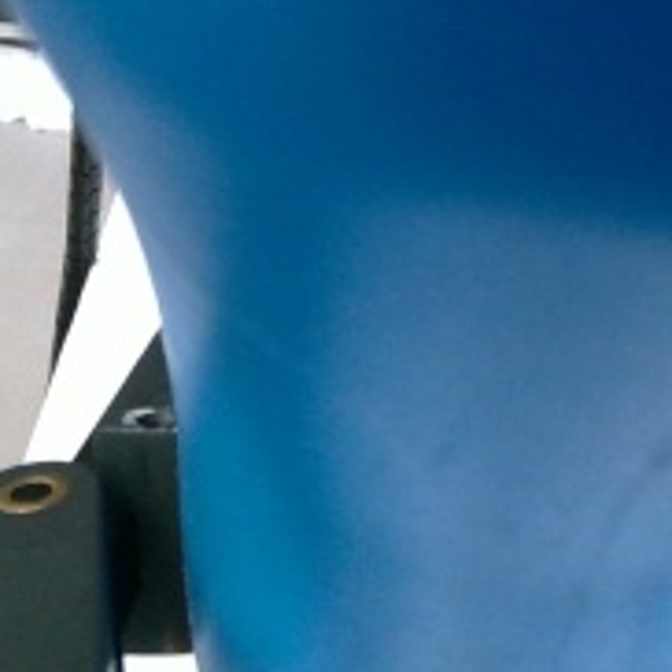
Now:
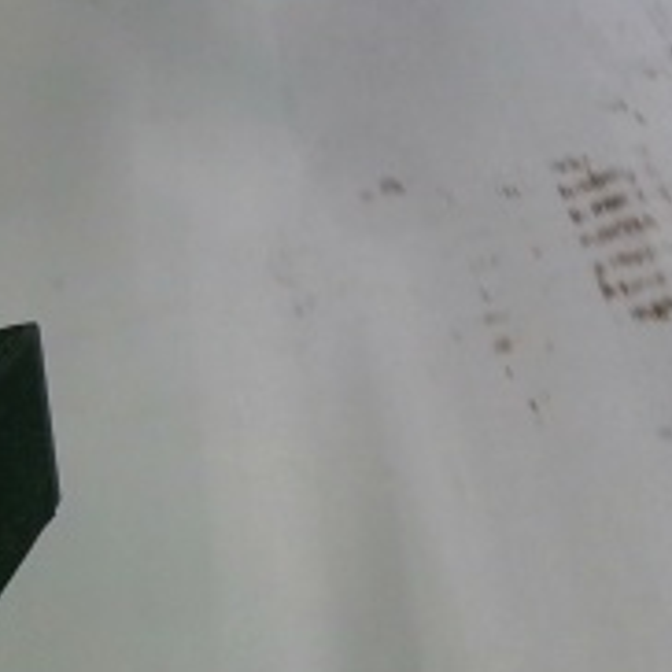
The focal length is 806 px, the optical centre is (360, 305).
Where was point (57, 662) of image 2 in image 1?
out of view
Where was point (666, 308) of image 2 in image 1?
out of view
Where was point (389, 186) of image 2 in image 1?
out of view
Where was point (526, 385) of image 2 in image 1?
out of view
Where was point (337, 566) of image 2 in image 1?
out of view
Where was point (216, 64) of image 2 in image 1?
hidden
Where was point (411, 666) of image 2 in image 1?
out of view
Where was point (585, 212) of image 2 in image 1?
out of view
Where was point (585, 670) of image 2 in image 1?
out of view
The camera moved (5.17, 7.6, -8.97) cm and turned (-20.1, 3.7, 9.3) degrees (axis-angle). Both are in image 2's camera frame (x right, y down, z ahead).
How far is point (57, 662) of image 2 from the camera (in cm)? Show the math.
In image 1: out of view, so can't triangulate
Depth ≈ 22.1 cm
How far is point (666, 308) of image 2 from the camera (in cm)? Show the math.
In image 1: out of view, so can't triangulate
Depth ≈ 27.3 cm
